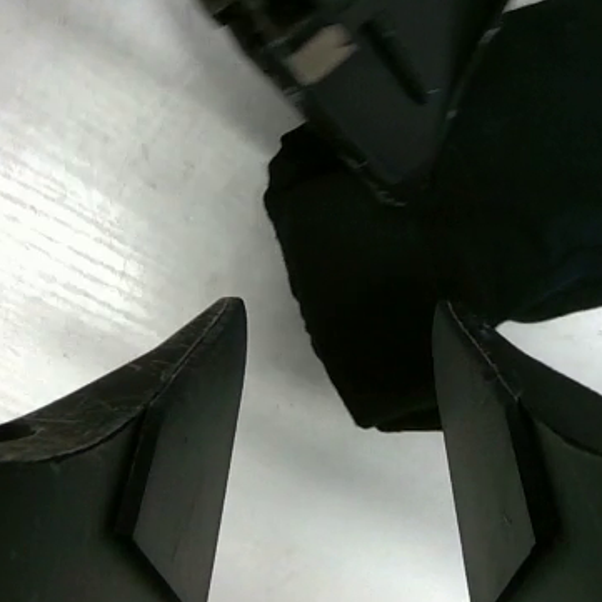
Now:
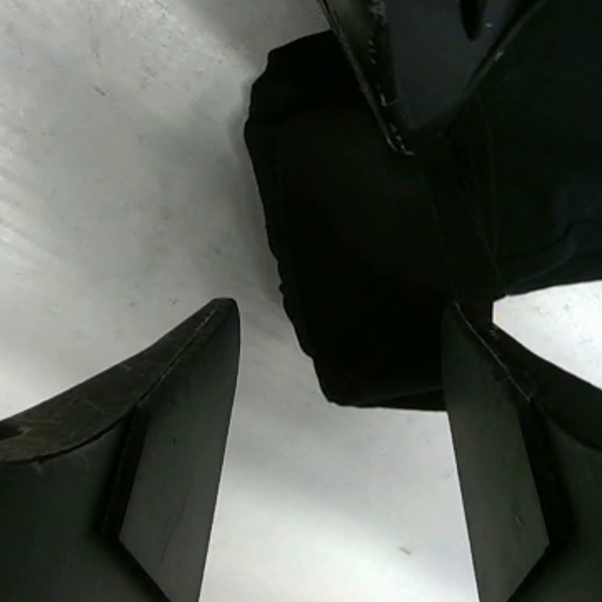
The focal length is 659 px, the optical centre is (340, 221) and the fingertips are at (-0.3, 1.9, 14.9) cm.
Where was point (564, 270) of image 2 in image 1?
[577, 295]
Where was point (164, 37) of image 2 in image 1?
[196, 137]
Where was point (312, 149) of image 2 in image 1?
[312, 209]
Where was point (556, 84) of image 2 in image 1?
[536, 128]
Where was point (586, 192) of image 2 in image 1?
[580, 221]
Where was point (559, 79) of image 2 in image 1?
[539, 123]
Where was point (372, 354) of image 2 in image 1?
[381, 378]
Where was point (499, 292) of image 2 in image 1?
[503, 315]
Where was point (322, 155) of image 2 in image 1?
[321, 213]
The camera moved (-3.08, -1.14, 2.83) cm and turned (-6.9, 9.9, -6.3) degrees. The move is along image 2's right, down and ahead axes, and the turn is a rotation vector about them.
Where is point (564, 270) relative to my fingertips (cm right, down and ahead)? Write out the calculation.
Same point in image 1: (577, 295)
Lens distortion: small
With the camera's turn undone = (577, 295) rotated by (6.9, -9.9, 6.3) degrees = (449, 232)
Disparity in x = 449 - 564 = -115 px
Pixels from centre = 449 - 340 = 109 px
Depth = (focal length * move right - pixels from centre * move ahead) / disparity = (659 * (-3.08) - 109 * 2.83) / (-115) = (-2029.72 - 308.47) / (-115) = -2338.19 / (-115) = 20.3 cm
Right of the camera = (x - centre x) * depth / focal length = (564 - 340) * 20.3 / 659 = 6.9 cm
Down from the camera = (y - centre y) * depth / focal length = (270 - 221) * 20.3 / 659 = 1.5 cm
Offset = (right, down, depth) - fingertips = (6.9, 1.5, 20.3) - (-0.3, 1.9, 14.9) = (7.2, -0.4, 5.4) cm
Would the fingertips close on that exact spot? no
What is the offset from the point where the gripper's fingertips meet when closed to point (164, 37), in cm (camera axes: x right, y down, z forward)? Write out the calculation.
Same point in image 1: (196, 137)
Lens distortion: small
With the camera's turn undone = (196, 137) rotated by (6.9, -9.9, 6.3) degrees = (81, 24)
Disparity in x = 81 - 164 = -83 px
Pixels from centre = 81 - 340 = -259 px
Depth = (focal length * move right - pixels from centre * move ahead) / disparity = (659 * (-3.08) - (-259) * 2.83) / (-83) = (-2029.72 - (-732.97)) / (-83) = -1296.75 / (-83) = 15.6 cm
Right of the camera = (x - centre x) * depth / focal length = (164 - 340) * 15.6 / 659 = -4.2 cm
Down from the camera = (y - centre y) * depth / focal length = (37 - 221) * 15.6 / 659 = -4.4 cm
Offset = (right, down, depth) - fingertips = (-4.2, -4.4, 15.6) - (-0.3, 1.9, 14.9) = (-3.9, -6.3, 0.7) cm
Would the fingertips close on that exact spot? no
